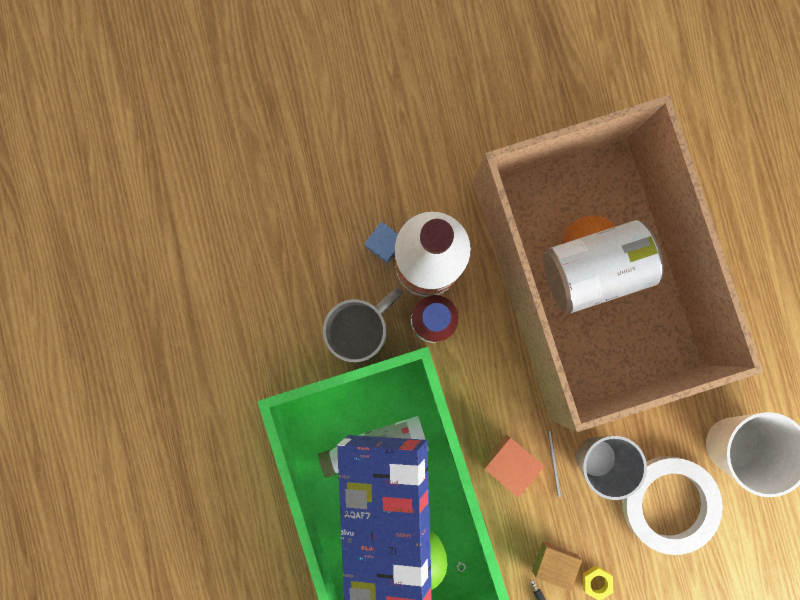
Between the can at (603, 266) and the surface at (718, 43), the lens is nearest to the can at (603, 266).
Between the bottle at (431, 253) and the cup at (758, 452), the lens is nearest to the bottle.
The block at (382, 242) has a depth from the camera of 1.112 m.
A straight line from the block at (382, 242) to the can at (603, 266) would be 0.263 m long.
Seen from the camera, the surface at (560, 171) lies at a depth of 1.148 m.
